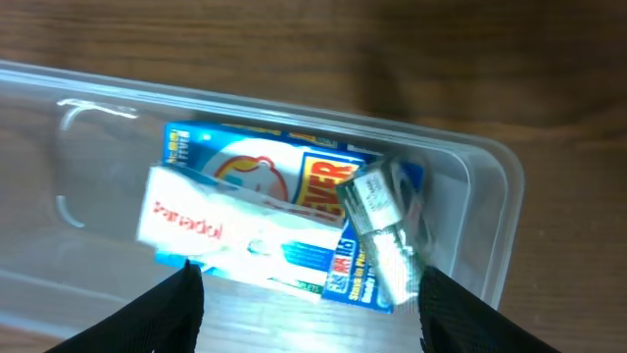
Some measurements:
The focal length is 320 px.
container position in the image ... x=93, y=186
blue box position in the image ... x=328, y=181
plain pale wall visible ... no
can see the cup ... no
